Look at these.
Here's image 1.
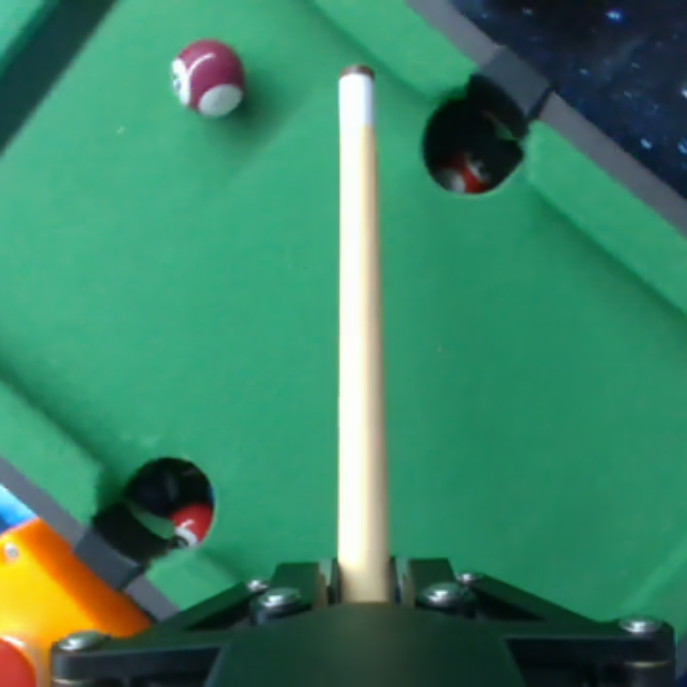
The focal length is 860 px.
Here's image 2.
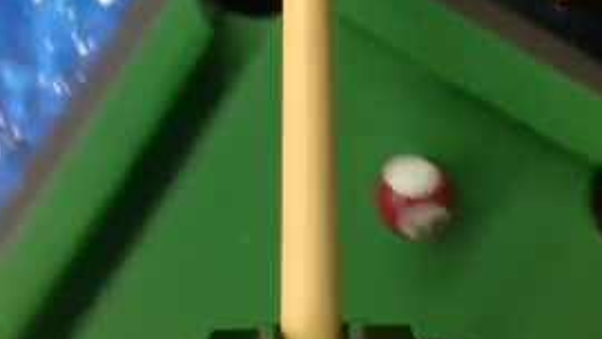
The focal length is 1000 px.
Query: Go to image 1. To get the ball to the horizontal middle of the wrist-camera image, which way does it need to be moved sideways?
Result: Right
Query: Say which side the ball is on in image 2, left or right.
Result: Right
